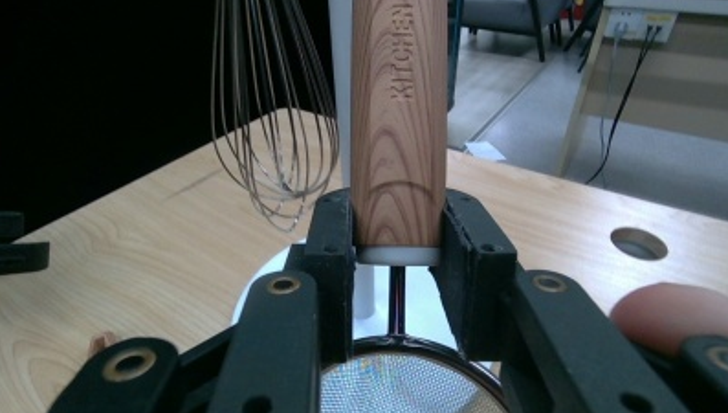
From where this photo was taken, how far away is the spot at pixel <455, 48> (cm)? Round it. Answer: Around 202 centimetres
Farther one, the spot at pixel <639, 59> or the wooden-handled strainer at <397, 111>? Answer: The spot at pixel <639, 59>
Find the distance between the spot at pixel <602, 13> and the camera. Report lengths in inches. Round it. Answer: Around 48 inches
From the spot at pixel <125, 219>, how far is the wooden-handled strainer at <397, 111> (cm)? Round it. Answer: Around 45 centimetres
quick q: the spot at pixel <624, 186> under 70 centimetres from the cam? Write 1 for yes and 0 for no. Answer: 0
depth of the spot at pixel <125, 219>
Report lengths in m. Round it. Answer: Around 0.45 metres
